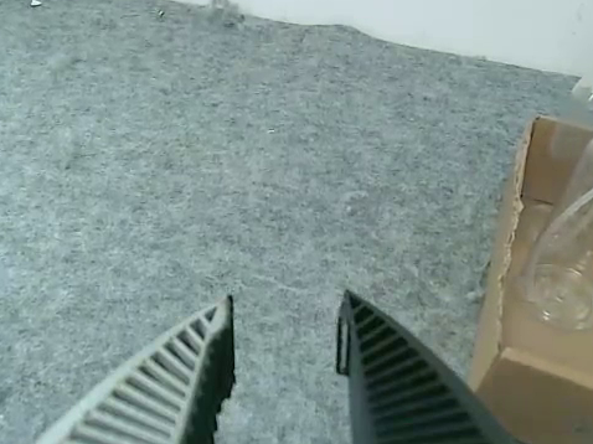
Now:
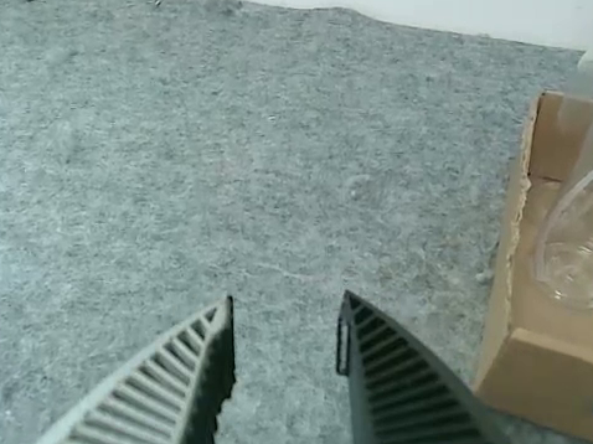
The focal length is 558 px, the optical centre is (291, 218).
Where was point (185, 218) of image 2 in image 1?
[183, 228]
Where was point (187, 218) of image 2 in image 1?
[185, 228]
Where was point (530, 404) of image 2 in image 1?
[517, 423]
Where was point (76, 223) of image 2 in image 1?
[74, 230]
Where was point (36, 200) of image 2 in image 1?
[35, 205]
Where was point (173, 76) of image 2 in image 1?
[174, 86]
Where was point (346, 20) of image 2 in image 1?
[347, 37]
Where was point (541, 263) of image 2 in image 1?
[531, 284]
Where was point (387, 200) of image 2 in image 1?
[382, 216]
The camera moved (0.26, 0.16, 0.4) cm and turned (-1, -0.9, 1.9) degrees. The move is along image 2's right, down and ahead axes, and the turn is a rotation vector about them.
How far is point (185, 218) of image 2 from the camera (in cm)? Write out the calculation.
Match in image 1: (183, 228)
Lens distortion: small
With the camera's turn undone = (183, 228) rotated by (1, 0.9, -1.9) degrees = (192, 222)
Disparity in x = 192 - 185 = 7 px, too small to triangulate
Depth ≈ 28.3 cm
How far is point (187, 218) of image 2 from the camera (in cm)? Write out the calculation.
Match in image 1: (185, 228)
Lens distortion: small
With the camera's turn undone = (185, 228) rotated by (1, 0.9, -1.9) degrees = (194, 222)
Disparity in x = 194 - 187 = 7 px, too small to triangulate
Depth ≈ 28.3 cm
